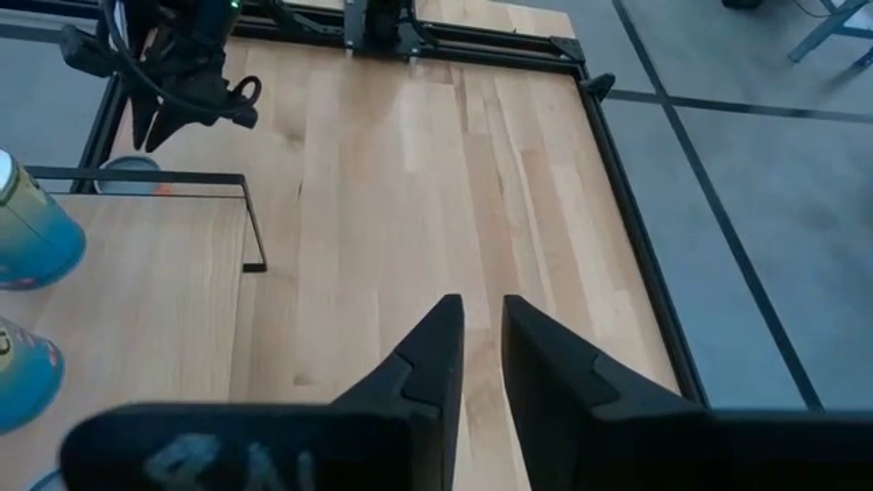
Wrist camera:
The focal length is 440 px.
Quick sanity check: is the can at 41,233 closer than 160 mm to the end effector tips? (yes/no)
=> No
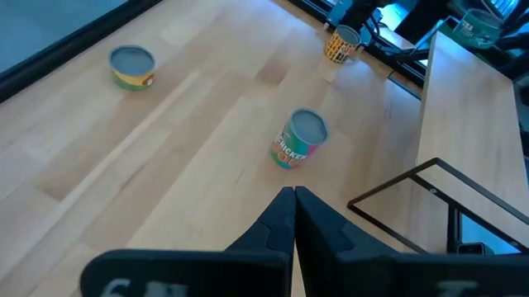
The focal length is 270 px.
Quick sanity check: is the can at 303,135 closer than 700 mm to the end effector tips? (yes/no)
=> Yes
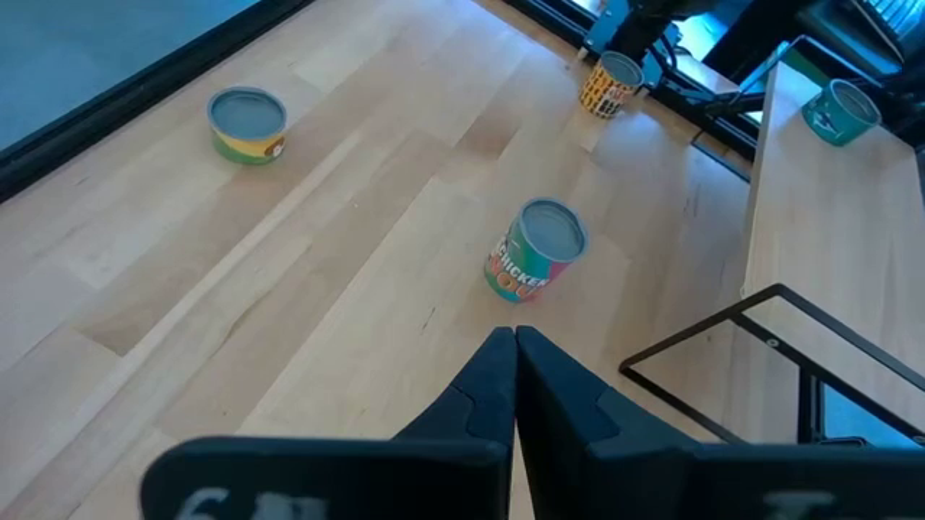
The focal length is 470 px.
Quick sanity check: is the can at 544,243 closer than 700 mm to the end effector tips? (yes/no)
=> Yes
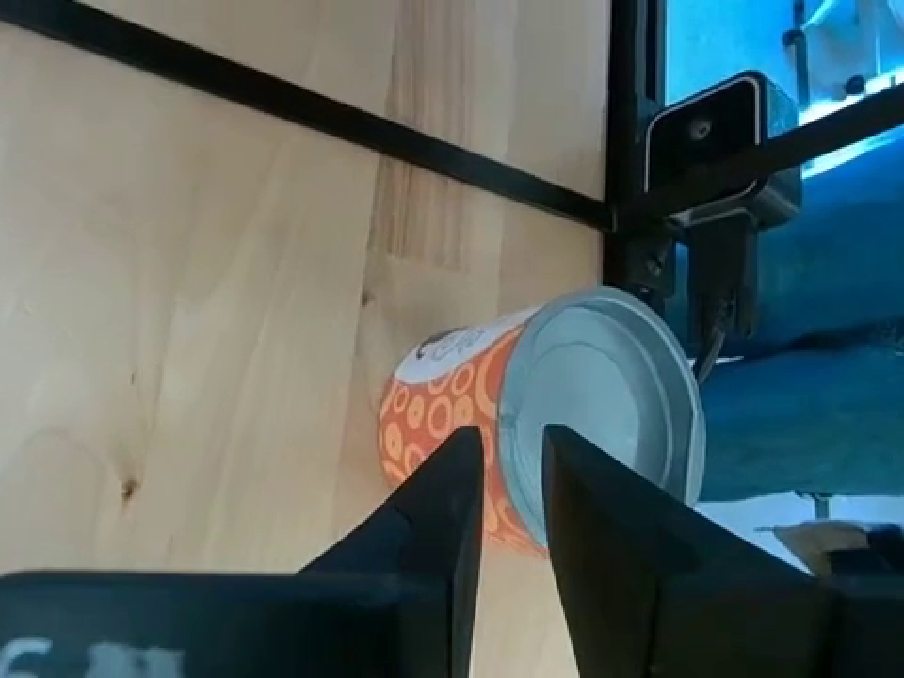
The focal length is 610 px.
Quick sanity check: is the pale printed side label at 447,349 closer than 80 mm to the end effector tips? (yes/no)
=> Yes
